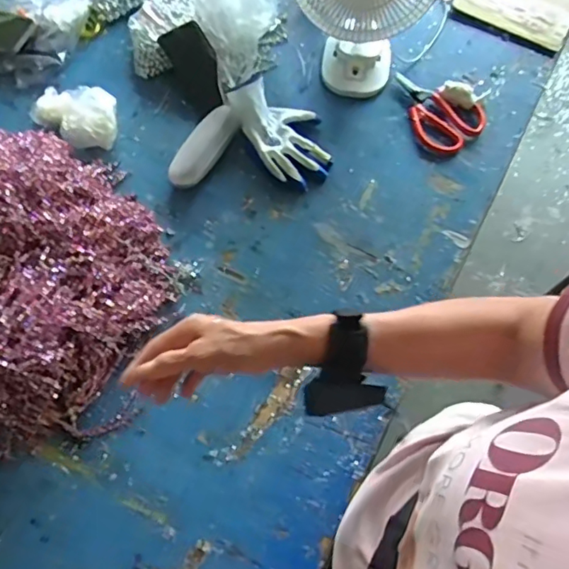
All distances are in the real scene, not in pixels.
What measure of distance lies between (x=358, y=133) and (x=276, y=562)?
0.641 meters

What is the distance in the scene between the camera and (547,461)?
26.8 cm

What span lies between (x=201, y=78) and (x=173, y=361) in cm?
64.0

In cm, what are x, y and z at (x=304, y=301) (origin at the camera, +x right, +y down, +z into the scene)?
(3.0, 2.4, 78.5)

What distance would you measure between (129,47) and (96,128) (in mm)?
220

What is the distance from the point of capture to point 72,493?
27.70 inches

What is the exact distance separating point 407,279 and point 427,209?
0.122m

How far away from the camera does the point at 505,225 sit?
156.8 centimetres

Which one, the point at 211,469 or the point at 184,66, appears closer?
the point at 211,469

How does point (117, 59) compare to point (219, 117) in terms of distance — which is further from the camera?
point (117, 59)

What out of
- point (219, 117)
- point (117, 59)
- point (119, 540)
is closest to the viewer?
point (119, 540)

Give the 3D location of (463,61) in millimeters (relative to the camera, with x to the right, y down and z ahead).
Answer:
(316, -393, 944)

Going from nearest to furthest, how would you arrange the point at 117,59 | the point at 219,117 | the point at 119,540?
the point at 119,540 < the point at 219,117 < the point at 117,59

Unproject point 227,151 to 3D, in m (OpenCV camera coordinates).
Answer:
(-0.093, -0.217, 0.871)

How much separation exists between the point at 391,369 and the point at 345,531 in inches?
5.97

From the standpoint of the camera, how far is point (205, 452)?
721 millimetres

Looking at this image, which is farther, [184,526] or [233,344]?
[184,526]

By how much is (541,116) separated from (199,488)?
1.546 metres

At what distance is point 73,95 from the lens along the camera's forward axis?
875mm

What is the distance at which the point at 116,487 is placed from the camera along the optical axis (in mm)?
704

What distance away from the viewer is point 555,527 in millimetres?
239

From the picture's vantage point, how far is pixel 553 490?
0.821 feet

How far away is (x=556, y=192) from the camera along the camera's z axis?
1.599m
